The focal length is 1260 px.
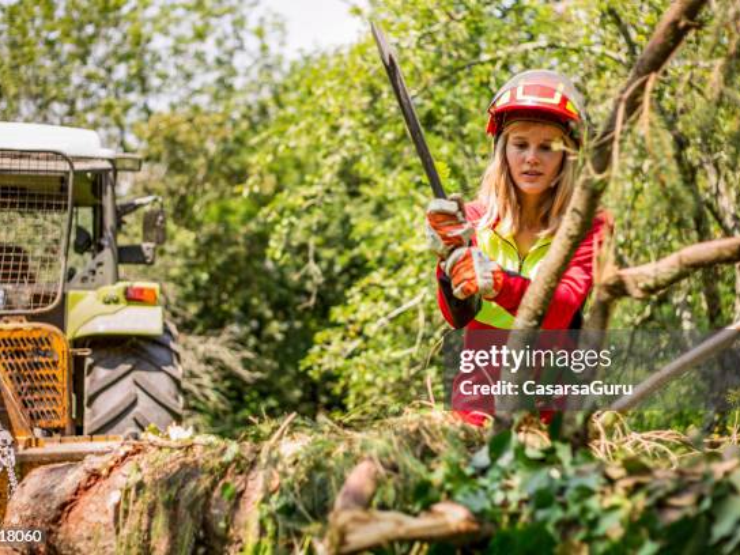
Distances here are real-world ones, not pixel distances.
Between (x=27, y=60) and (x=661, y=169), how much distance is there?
1660 centimetres

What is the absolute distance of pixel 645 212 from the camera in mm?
2760

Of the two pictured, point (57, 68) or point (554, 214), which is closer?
point (554, 214)

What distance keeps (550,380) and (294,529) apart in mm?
728

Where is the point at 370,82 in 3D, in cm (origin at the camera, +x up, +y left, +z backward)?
(162, -1, -1041)

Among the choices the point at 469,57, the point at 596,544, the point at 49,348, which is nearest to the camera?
the point at 596,544

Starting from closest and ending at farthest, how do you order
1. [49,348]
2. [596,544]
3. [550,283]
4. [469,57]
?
[596,544]
[550,283]
[49,348]
[469,57]

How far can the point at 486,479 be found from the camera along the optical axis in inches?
93.7

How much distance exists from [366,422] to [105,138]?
15.9 m

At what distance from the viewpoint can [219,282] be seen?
17.5 meters

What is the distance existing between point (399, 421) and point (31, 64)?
53.3 ft

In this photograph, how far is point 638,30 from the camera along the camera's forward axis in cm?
817

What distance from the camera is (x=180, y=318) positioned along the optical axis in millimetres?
16825

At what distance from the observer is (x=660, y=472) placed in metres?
2.26

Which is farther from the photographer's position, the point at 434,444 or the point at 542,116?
the point at 542,116

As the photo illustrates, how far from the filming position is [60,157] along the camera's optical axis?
7.20m

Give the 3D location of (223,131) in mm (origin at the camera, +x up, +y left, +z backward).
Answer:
(2079, 2079, -17857)

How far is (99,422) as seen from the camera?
683 cm

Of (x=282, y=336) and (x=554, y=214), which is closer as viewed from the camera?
(x=554, y=214)

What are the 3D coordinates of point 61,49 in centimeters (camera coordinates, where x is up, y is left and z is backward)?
(334, 451, -1839)

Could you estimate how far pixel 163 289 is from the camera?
16466 mm

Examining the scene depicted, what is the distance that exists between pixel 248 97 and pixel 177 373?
12.2 meters

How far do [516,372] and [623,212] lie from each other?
1.39 ft
